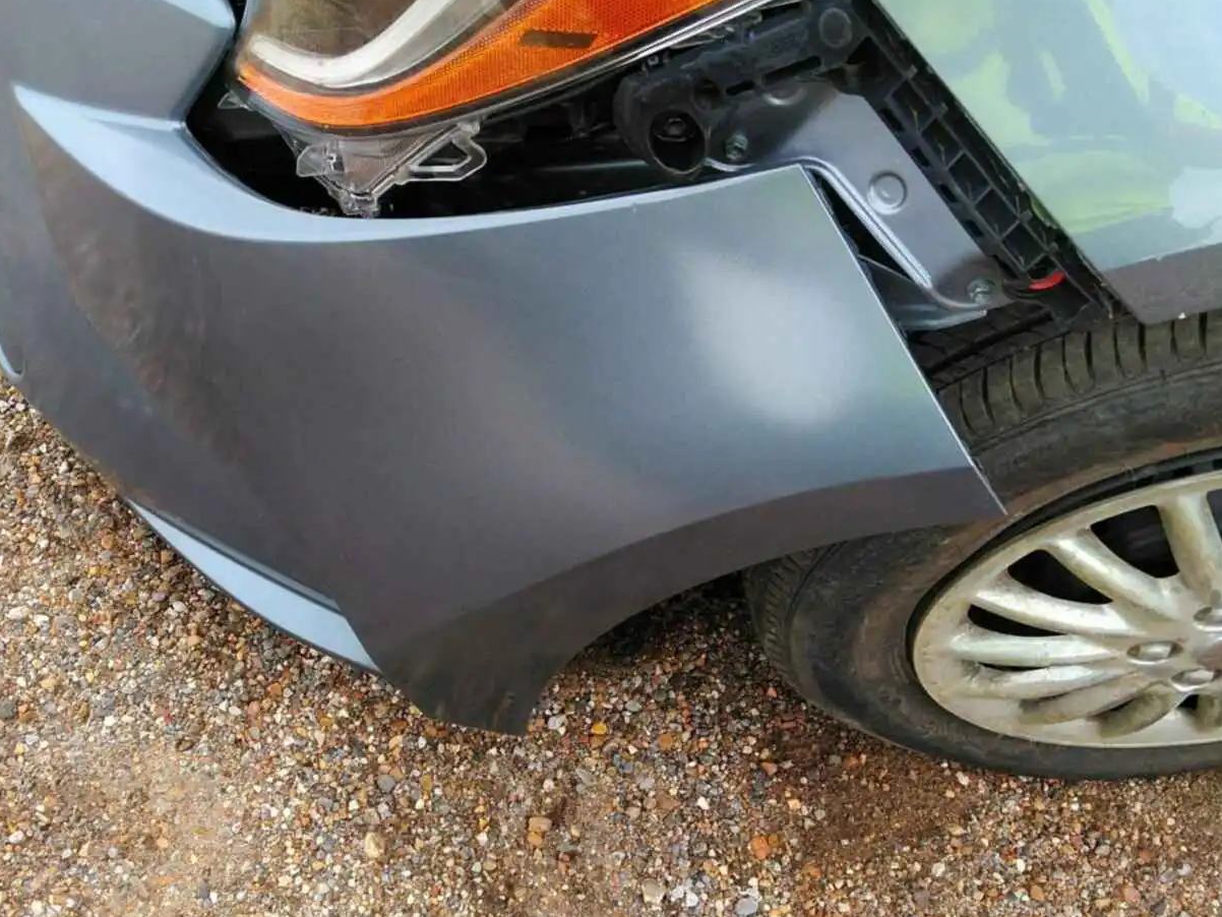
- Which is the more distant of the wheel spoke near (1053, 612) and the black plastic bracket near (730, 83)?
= wheel spoke
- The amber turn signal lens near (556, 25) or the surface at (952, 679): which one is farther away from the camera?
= surface at (952, 679)
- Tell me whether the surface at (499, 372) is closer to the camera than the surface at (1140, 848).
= yes
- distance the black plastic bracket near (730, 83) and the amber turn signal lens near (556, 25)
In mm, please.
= 88
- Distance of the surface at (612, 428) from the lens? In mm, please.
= 804
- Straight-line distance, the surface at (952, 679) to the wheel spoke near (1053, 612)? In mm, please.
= 83
